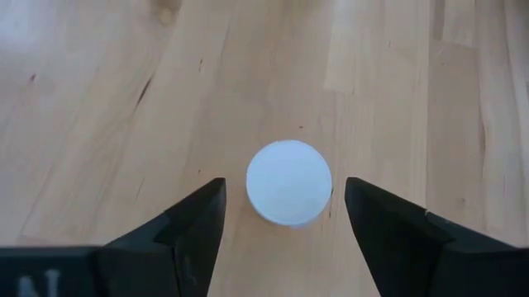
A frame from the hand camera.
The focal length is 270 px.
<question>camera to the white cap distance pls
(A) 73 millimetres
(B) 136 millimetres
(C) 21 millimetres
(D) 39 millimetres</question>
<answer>(B) 136 millimetres</answer>
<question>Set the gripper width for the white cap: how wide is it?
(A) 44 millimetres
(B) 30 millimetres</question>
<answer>(A) 44 millimetres</answer>
